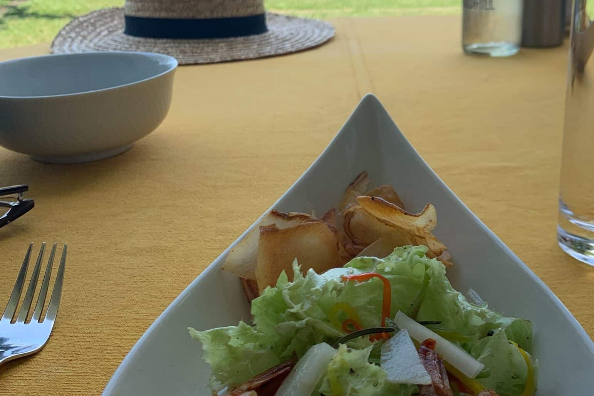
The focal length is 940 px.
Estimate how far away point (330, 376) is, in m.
0.371
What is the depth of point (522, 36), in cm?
100.0
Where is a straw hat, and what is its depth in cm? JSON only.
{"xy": [193, 14], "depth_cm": 102.4}
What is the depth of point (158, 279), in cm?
50.4
